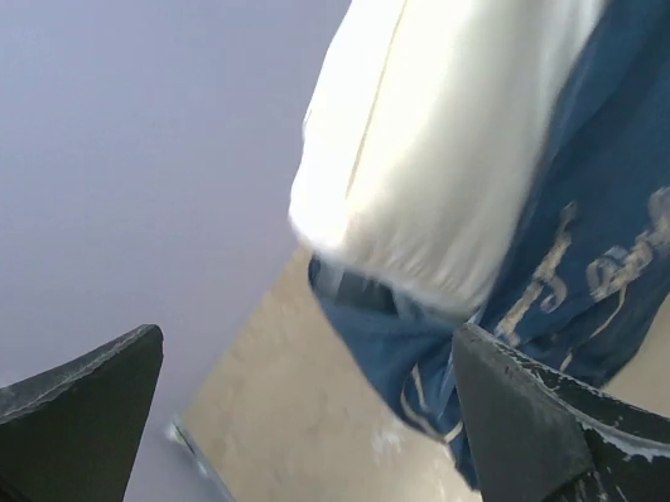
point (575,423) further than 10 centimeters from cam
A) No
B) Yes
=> A) No
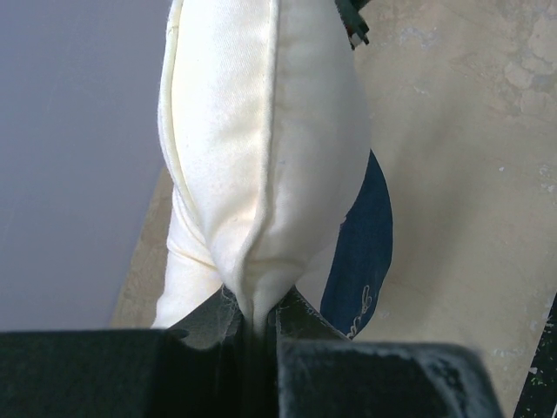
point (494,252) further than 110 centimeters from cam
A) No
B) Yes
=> A) No
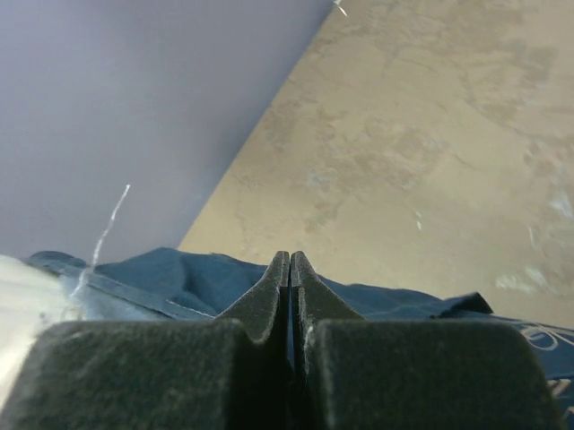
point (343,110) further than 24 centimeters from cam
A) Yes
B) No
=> A) Yes
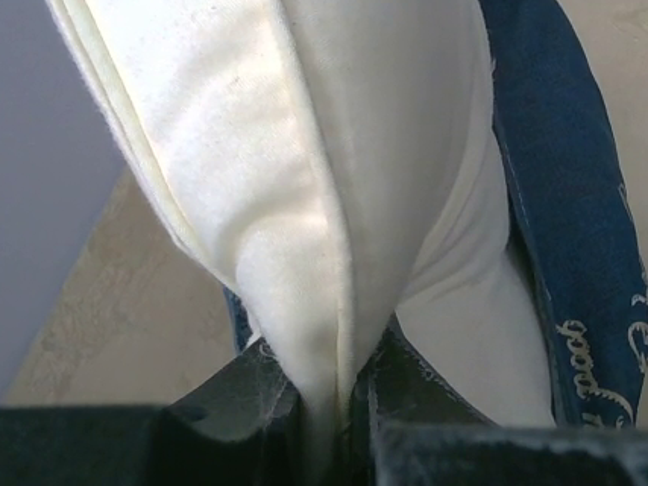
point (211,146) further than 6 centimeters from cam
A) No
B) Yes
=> B) Yes
